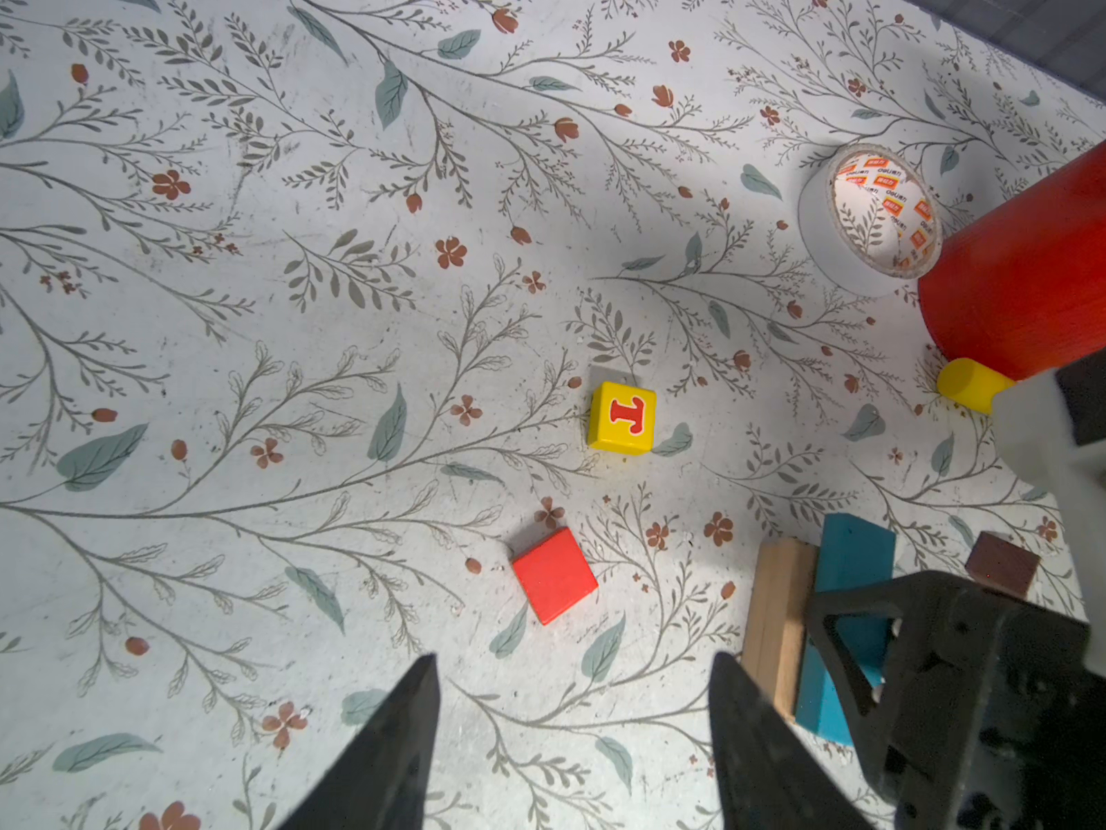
Which one could be packed into the other's tight-fitting case, the tape roll or the red cube at x=556, y=577?

The red cube.

If image x increased to the left instead, would the x of the tape roll minus the x of the red cube at x=556, y=577 be negative or positive?

Negative.

If the aim is to nudge the red cube at x=556, y=577 so it ends up further from the tape roll, should the gripper contact the red cube at x=556, y=577 on its right or left side from the camera's perspective?

Right.

Is the arm more likely to bump nearby things while moving the red cube at x=556, y=577 than while moving the tape roll?

No.

A scan reads the image's pixels row by row starting from the bottom. Which does it reach first, the tape roll or the red cube at x=556, y=577?

The red cube.

